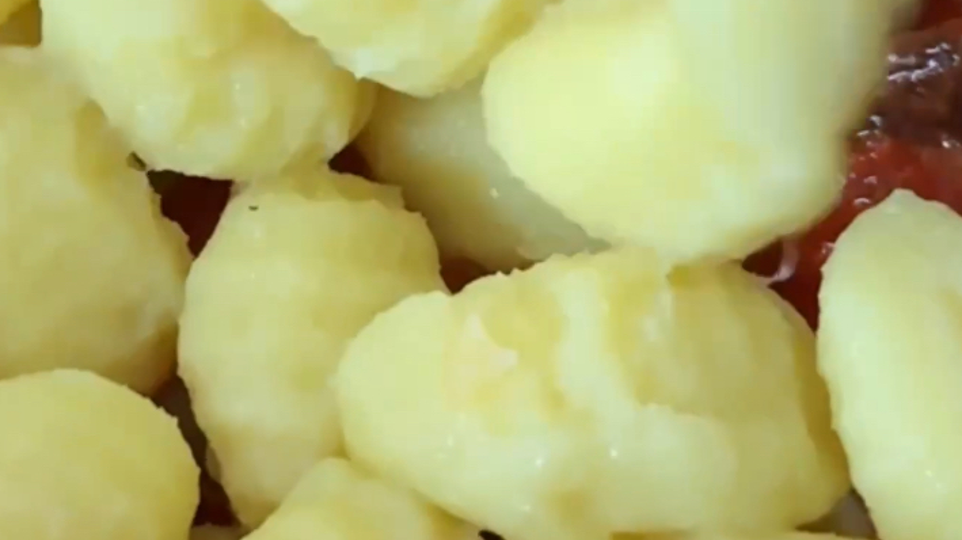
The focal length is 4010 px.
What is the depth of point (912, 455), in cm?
25.5
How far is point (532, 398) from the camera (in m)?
0.260
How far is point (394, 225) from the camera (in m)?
0.282
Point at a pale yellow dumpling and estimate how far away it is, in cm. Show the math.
Pixel: (597, 405)
Edge pixels: (338, 387), (828, 415)
Size in pixels = √((828 − 338)² + (415 − 387)²) = 491 px
Actual size ≈ 3.2 cm
Distance from the camera = focal length × actual size / size in pixels = 4010 × 3.2 / 491 = 26.1 cm
